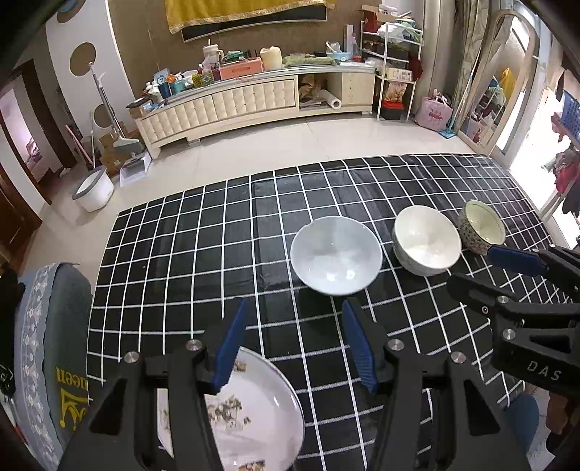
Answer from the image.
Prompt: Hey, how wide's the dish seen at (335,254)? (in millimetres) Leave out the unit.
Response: 114

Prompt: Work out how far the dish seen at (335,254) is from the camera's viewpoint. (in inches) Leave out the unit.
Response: 12.3

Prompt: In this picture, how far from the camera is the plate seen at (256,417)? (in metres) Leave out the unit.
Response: 0.192

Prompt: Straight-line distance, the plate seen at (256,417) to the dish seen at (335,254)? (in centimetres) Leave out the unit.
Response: 24.1

